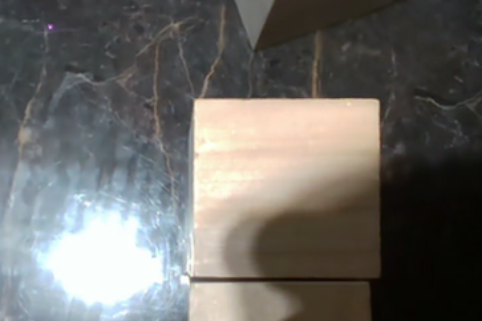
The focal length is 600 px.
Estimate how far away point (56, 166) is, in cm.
25.3
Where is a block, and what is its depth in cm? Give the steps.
Position in the image: (284, 151)
Endpoints: (193, 189), (379, 189)
Apparent span = 379 - 193 = 186 px
Physical span ~ 6.0 cm
Distance = focal length * physical span / apparent span = 600 * 6.0 / 186 = 19.4 cm
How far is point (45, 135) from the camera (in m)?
0.254
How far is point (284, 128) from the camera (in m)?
0.196
